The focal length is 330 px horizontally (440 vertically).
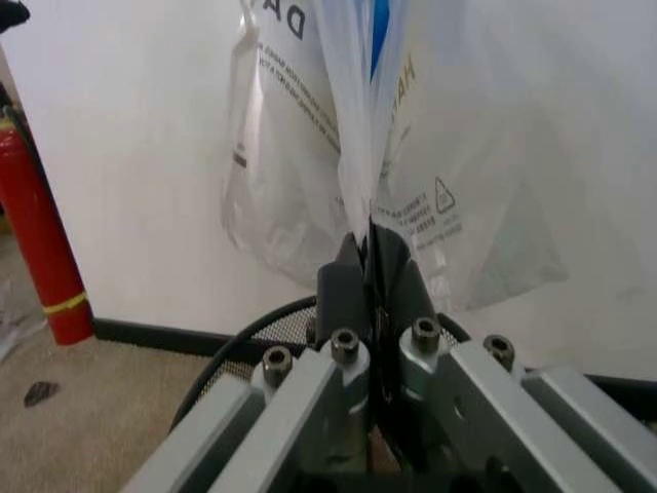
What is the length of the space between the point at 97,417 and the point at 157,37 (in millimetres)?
562

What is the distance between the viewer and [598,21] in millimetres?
384

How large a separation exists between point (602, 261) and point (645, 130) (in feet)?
0.433

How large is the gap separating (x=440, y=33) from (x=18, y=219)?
3.198ft

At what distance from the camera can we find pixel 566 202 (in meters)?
0.447

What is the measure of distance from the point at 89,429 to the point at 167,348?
0.642ft

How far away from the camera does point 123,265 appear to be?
0.772 metres

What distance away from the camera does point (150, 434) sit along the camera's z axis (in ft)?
2.001

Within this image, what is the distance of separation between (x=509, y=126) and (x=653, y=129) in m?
0.156

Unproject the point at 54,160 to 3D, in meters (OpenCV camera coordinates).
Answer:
(-0.611, -0.150, 0.746)

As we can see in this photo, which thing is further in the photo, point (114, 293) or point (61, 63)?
point (114, 293)

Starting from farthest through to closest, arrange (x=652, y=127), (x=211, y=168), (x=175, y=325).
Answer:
(x=175, y=325) > (x=211, y=168) > (x=652, y=127)

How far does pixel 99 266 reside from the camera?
0.803 metres

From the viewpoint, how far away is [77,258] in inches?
32.46

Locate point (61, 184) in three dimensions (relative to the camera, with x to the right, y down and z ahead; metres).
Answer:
(-0.611, -0.112, 0.763)

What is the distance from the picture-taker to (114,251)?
76.9 centimetres

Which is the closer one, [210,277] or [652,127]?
[652,127]

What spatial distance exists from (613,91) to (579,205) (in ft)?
0.357

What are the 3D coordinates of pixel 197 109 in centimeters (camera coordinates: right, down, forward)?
(-22.5, -18.5, 58.5)

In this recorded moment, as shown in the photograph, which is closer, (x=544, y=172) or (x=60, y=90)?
(x=544, y=172)

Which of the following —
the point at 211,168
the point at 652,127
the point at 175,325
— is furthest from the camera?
the point at 175,325

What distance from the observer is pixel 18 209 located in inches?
31.03

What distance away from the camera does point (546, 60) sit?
41.0cm
